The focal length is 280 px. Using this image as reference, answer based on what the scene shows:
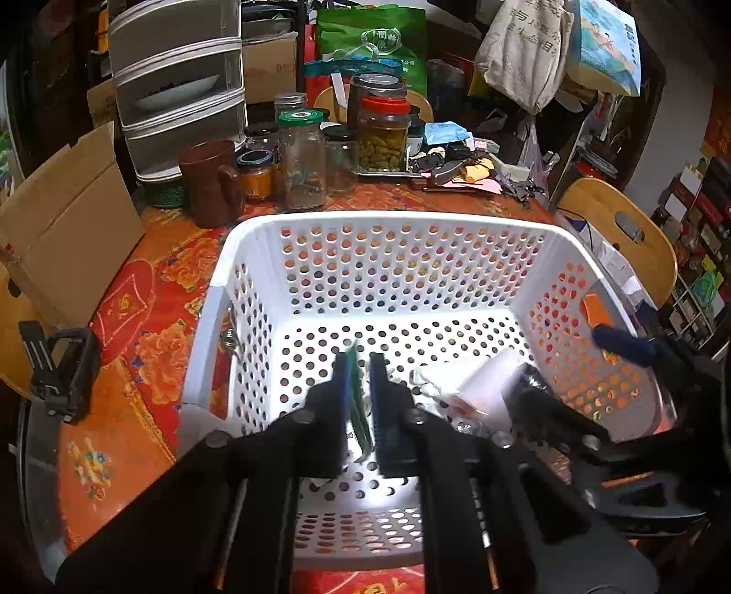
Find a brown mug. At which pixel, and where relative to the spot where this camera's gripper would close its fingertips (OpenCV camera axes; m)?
(208, 182), offset (-0.203, -0.179, 0.194)

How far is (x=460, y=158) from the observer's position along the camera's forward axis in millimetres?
487

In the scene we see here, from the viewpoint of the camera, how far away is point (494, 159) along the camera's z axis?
55.8 cm

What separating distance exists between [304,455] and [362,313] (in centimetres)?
20.9

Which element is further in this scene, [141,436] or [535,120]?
[535,120]

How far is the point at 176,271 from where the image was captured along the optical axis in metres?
0.318

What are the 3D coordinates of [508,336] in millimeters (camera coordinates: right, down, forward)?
(165, 52, 274)

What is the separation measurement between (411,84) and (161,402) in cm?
106.0

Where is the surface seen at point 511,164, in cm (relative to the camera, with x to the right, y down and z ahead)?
(36.1, -29.2, 54.5)

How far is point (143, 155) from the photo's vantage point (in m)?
0.331

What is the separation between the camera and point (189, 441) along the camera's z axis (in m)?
0.093

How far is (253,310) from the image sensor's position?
209mm

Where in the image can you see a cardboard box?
(64,228)

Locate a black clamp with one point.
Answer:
[64, 370]

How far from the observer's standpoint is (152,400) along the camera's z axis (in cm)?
20.9

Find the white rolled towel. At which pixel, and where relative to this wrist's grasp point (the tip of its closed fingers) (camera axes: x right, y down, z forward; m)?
[487,389], offset (0.105, 0.047, 0.070)

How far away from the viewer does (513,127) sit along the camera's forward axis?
2.202 ft

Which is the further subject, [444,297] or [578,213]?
[578,213]

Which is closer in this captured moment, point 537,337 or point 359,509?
point 359,509

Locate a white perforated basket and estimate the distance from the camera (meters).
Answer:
(402, 223), 0.211 meters

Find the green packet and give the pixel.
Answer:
(355,402)

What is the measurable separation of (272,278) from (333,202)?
9.80 inches

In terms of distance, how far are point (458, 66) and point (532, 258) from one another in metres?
1.007
